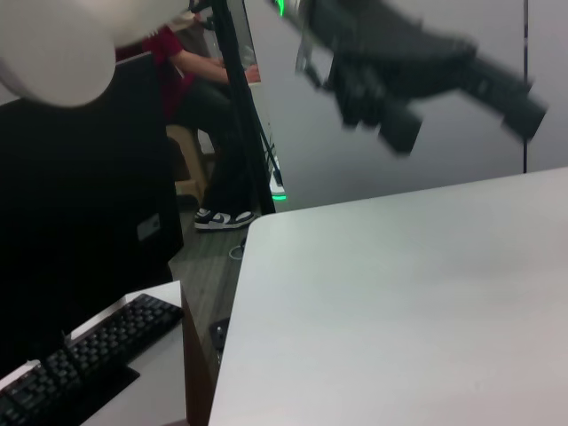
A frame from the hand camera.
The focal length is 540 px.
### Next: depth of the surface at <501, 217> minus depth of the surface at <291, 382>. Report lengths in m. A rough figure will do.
0.17 meters

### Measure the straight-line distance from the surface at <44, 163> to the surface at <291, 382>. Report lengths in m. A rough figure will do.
0.42 meters

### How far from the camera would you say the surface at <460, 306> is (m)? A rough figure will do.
0.53 meters

